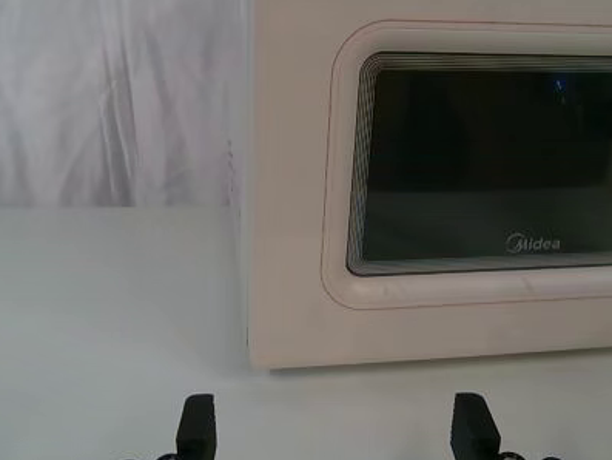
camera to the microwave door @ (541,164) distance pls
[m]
0.342 metres
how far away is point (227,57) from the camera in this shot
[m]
0.637 metres
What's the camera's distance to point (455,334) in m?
0.373 metres
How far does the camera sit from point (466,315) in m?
0.367 metres
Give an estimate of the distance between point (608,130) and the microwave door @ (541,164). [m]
0.041 metres
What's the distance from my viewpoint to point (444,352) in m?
0.378 metres
